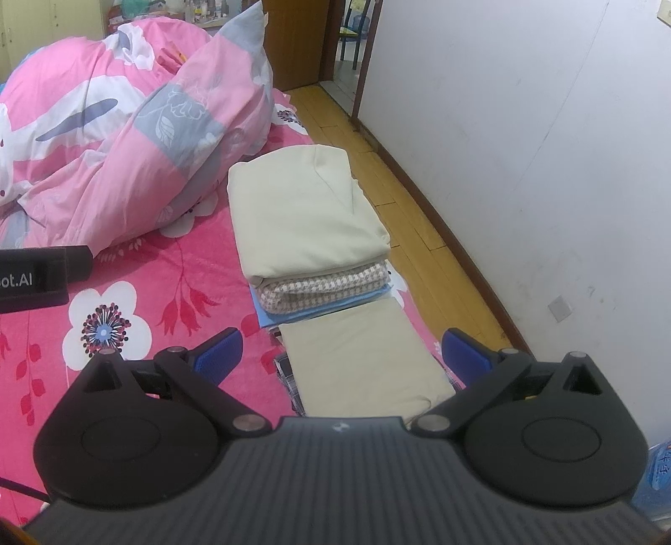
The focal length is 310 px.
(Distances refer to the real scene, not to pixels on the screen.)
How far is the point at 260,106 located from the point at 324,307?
0.491 m

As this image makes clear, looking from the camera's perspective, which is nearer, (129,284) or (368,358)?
(368,358)

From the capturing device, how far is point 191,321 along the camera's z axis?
0.568 metres

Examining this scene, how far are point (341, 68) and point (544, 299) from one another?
2.669m

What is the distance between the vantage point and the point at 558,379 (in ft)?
0.216

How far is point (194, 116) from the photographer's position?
540 mm

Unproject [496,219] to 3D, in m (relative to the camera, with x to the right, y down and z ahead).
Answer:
(0.631, -0.171, 1.158)

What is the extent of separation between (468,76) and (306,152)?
919 mm

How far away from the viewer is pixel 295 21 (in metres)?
1.704

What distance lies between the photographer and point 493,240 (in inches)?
47.41

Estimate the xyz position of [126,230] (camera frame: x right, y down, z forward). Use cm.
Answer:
(-43.9, -6.4, 53.2)

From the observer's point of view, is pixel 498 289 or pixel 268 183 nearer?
pixel 268 183

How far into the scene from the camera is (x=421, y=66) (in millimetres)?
1250

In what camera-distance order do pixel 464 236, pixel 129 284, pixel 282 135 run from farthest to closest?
1. pixel 464 236
2. pixel 282 135
3. pixel 129 284

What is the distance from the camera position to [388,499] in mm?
38

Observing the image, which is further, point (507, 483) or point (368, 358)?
point (368, 358)

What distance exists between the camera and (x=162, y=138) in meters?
0.496

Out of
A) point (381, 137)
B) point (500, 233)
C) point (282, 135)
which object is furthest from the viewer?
point (381, 137)

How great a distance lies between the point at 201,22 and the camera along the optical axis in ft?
4.580

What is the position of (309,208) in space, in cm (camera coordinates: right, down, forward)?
(-5.1, -8.5, 49.3)

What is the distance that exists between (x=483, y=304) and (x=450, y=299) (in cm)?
17.1

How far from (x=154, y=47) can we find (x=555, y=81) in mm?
1160

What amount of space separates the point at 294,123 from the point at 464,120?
69.6 centimetres
